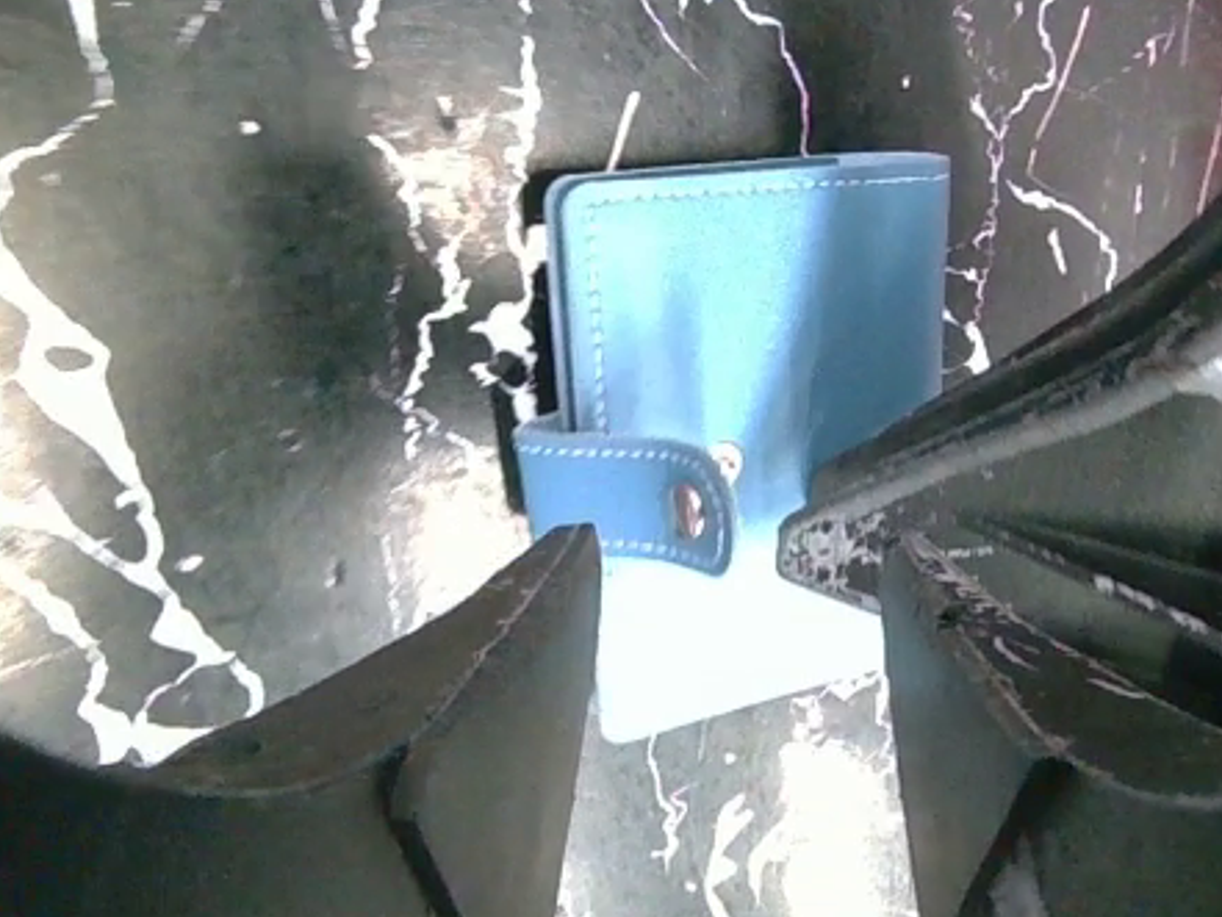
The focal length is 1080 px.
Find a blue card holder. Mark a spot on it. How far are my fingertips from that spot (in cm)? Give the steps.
Where the fingertips would meet: pixel (735, 552), depth: about 14.9 cm
Blue card holder: pixel (749, 311), depth: about 19.2 cm
Ahead = object depth - fingertip depth = 19.2 - 14.9 = 4.3 cm
Right of the fingertips: about 0.2 cm
Down from the fingertips: about -3.7 cm
Total distance = sqrt(ahead^2 + right^2 + down^2) = sqrt(4.3^2 + 0.2^2 + (-3.7)^2) = 5.7 cm
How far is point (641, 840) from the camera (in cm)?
23.1
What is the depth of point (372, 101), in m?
0.169
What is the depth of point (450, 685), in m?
0.088
